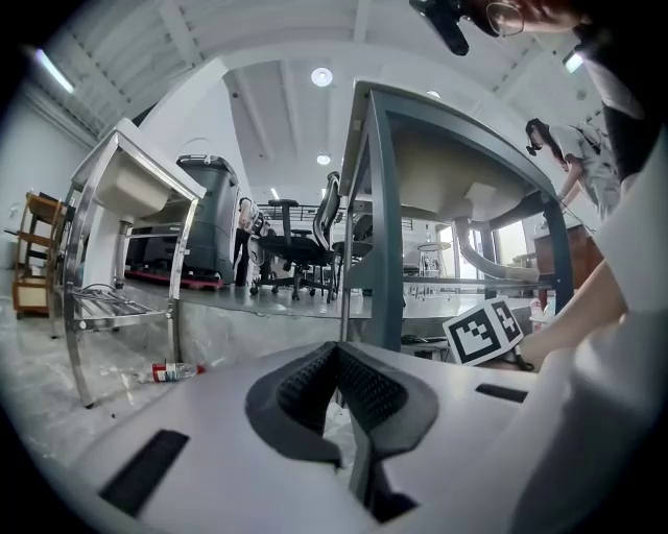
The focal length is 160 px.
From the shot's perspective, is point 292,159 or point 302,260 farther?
point 292,159

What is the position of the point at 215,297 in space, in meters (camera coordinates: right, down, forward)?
(-0.575, 0.160, 0.668)

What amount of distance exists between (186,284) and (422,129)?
128.8 cm

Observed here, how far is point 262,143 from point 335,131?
2.98 m

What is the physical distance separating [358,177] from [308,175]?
7.60 meters

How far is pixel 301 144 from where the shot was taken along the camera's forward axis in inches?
215.18

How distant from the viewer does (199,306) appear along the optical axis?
1.592ft

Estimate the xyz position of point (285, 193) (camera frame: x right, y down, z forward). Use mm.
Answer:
(-2117, -3264, 6636)

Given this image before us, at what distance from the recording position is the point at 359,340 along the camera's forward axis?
0.49 meters

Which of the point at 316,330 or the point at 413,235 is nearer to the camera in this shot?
the point at 316,330

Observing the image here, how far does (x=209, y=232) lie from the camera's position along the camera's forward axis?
3.011 ft

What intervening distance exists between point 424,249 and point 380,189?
6.786 feet

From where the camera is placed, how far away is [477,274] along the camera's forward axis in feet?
11.49

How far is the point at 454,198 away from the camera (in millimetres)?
340

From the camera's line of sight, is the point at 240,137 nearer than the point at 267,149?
Yes

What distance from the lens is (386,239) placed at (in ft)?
0.48

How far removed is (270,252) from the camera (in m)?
1.24

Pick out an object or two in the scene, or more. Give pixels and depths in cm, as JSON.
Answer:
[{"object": "sink", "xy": [448, 172], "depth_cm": 27.2}]
